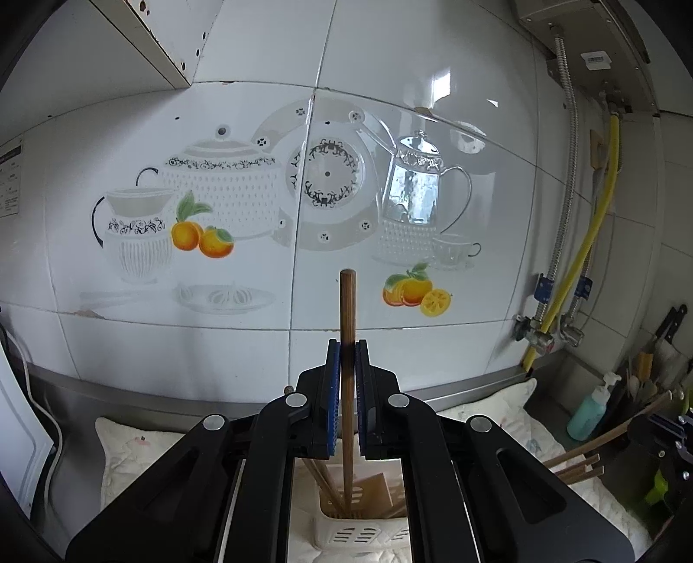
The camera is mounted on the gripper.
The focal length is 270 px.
camera distance: the spot at pixel [135, 365] less than the spot at pixel [566, 221]?

yes

Figure out whether the spot at pixel [144, 265] or the spot at pixel [486, 289] is nearer the camera. Tell me briefly.

The spot at pixel [144, 265] is nearer the lens.

